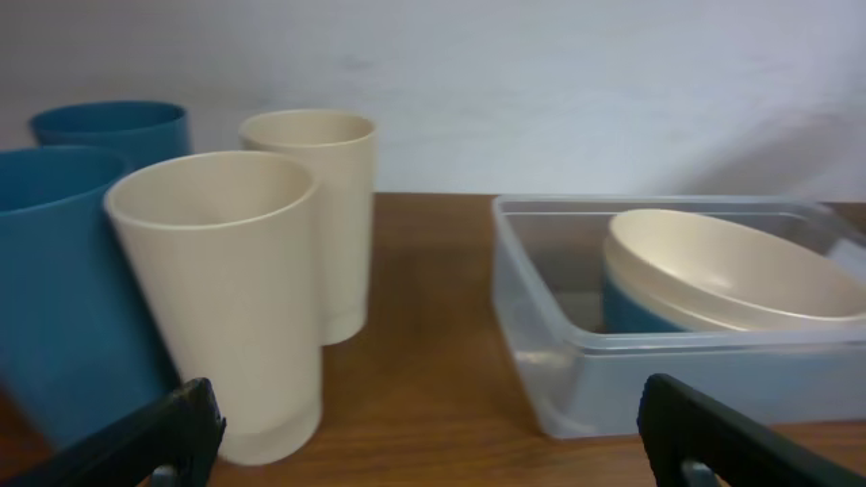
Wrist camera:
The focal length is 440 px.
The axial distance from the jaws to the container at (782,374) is 5 in.
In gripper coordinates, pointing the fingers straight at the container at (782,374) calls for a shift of 8 in right and 4 in down.
